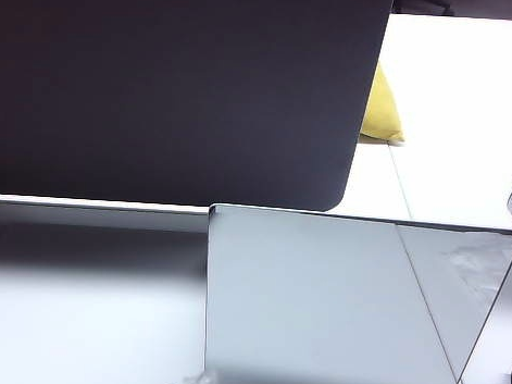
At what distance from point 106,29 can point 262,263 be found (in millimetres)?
282

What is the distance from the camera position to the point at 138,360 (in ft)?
1.566

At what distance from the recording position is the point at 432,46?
107.0 centimetres

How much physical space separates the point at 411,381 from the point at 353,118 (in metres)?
0.248

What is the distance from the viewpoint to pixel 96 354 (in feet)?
1.576

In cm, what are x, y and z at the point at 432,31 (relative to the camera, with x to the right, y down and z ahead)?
(39.1, -35.8, 113.2)

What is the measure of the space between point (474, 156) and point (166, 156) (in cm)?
48.3

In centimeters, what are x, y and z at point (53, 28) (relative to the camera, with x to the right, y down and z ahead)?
(-19.3, -15.5, 46.6)

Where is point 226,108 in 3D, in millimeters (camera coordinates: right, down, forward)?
(-30, -86, 507)

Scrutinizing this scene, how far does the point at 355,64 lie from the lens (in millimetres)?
466

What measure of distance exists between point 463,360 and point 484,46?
2.939 feet

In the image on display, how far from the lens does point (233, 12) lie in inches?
17.51

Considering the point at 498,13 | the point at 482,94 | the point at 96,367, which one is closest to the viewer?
the point at 96,367

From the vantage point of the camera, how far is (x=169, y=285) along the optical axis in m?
0.550

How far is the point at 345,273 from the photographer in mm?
327

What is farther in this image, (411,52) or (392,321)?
(411,52)

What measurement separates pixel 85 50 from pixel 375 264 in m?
0.343

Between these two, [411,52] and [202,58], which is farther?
[411,52]

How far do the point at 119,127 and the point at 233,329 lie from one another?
0.901ft

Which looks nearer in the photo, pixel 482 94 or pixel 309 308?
pixel 309 308

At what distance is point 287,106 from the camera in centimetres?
50.0

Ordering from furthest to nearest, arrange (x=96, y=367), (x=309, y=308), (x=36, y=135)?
1. (x=36, y=135)
2. (x=96, y=367)
3. (x=309, y=308)

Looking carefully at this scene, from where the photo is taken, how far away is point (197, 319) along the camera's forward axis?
0.518 meters
